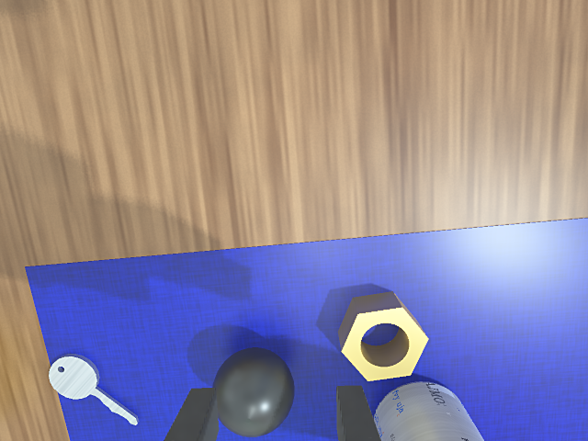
Operator: Quick one: depth of the ball located at (x=254, y=391)? Report lengths in centimeters.
Robot: 18.0cm.
Operator: distance from camera to the nut located at (x=390, y=353)? Report lengths in centimeters.
Robot: 20.6cm.
Operator: How much farther off is the key located at (x=84, y=383) than the spot at pixel (x=28, y=97)? Report lengths in centimeters.
Robot: 3.1cm.
Operator: Give the depth of the spot at pixel (x=79, y=127) relative to the camera. Report lengths in centimeters.
Robot: 19.3cm.
Operator: Estimate depth: the spot at pixel (x=99, y=26). Report lengths in centimeters.
Robot: 18.3cm.
